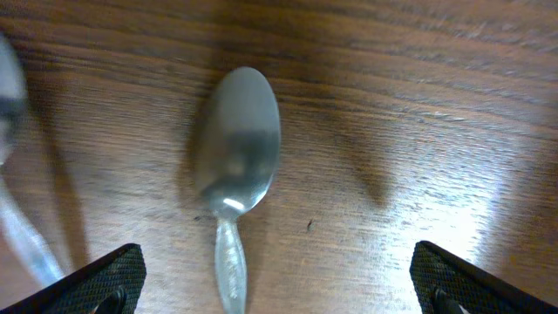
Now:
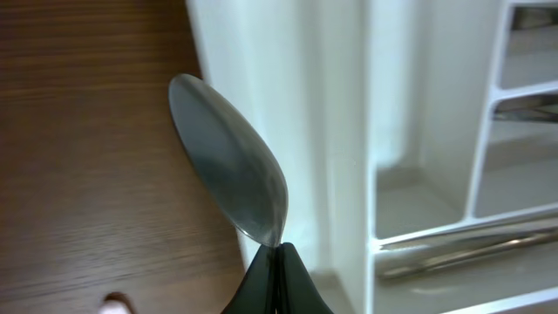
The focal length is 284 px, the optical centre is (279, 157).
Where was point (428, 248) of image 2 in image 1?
out of view
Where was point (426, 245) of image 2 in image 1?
out of view
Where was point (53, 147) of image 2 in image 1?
[293, 192]
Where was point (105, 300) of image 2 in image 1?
out of view
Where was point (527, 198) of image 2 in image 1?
out of view
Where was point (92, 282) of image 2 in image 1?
out of view
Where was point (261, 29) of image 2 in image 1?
out of view
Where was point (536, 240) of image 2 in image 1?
out of view
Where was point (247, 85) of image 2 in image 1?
out of view
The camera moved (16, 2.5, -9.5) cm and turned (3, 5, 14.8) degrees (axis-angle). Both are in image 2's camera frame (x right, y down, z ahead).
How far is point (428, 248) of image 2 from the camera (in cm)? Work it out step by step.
Same point in image 1: out of view, so can't triangulate
Depth by eye: about 28.5 cm
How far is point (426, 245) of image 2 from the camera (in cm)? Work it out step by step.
Same point in image 1: out of view, so can't triangulate
Depth by eye: about 28.4 cm
